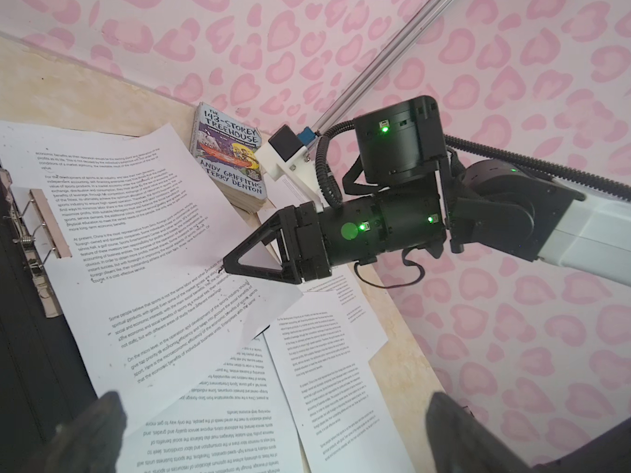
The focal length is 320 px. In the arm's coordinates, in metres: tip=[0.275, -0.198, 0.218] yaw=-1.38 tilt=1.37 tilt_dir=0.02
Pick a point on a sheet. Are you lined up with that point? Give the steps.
Sheet: at (160, 315)
Where the gripper would land if lowered straight down: below the picture
Offset right in the picture ≈ 0.028 m
Offset up in the picture ≈ 0.151 m
Picture right, in the arm's axes = (cos(yaw), sin(yaw)) = (cos(-1.38), sin(-1.38)) = (0.190, -0.982)
Picture up, in the arm's axes = (-sin(yaw), cos(yaw)) = (0.982, 0.190)
Move = offset right * picture right + offset up * picture up = 0.028 * (0.190, -0.982) + 0.151 * (0.982, 0.190) = (0.154, 0.001) m
New position = tip + move = (0.275, -0.198) + (0.154, 0.001) = (0.429, -0.197) m
Distance to move = sqrt(0.154^2 + 0.001^2) = 0.154 m
Lined up (within 0.02 m)? 0.154 >= 0.02, so no
